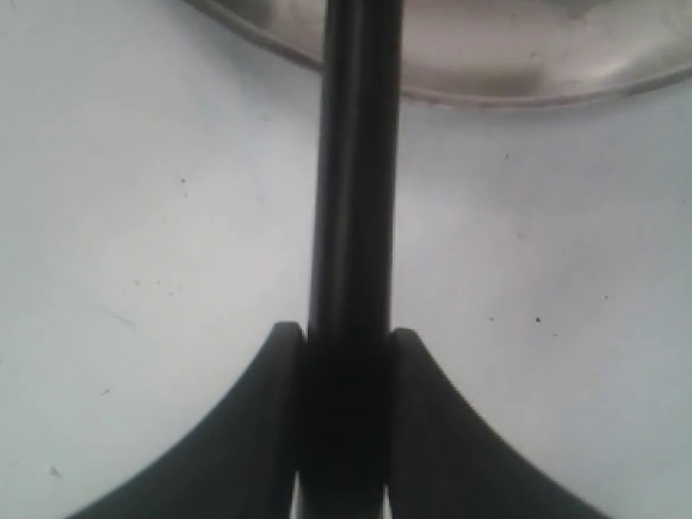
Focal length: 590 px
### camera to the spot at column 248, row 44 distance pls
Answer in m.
0.146 meters

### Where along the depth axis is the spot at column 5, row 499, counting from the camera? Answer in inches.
7.2 inches

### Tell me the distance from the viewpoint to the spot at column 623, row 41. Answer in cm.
15.7 centimeters

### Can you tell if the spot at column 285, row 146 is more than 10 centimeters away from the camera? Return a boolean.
true

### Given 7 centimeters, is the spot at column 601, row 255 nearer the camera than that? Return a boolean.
false

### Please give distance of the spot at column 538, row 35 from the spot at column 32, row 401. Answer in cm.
17.4 centimeters

